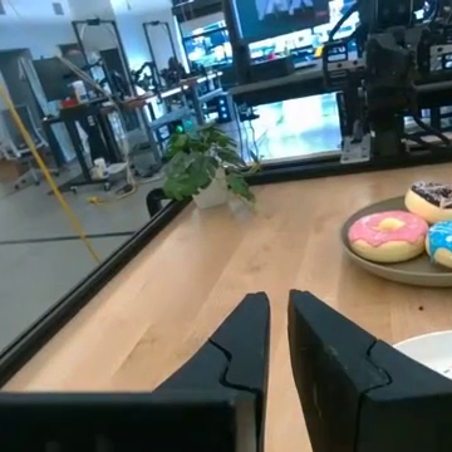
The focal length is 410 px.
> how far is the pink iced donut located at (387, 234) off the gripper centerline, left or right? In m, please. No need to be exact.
right 0.15 metres
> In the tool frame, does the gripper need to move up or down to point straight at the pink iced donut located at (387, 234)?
down
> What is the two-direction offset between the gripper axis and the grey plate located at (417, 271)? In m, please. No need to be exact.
right 0.17 metres, down 0.12 metres
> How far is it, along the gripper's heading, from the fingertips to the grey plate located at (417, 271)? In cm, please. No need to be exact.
26 centimetres
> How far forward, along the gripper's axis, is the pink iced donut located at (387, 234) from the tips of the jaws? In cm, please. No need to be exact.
30 centimetres
